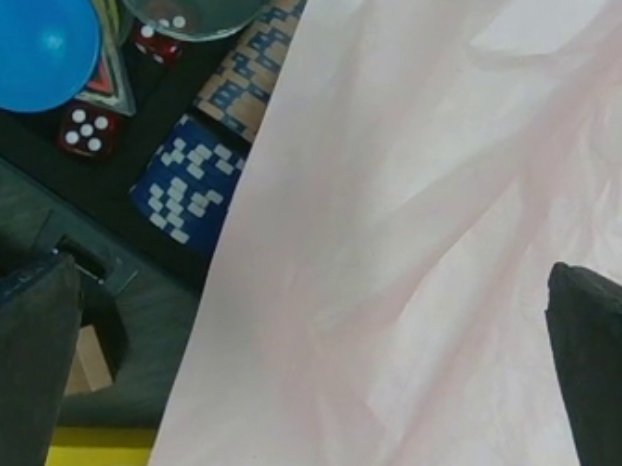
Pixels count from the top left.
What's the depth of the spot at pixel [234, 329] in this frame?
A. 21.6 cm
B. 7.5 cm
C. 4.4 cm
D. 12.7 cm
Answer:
A
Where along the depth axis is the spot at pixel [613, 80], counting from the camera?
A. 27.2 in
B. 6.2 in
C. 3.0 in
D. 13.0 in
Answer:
D
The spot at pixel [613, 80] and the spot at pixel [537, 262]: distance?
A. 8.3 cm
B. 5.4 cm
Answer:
A
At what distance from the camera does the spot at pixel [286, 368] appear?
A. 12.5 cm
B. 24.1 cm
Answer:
B
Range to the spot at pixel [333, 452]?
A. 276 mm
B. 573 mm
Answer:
A
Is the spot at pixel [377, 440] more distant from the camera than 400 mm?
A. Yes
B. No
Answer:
B
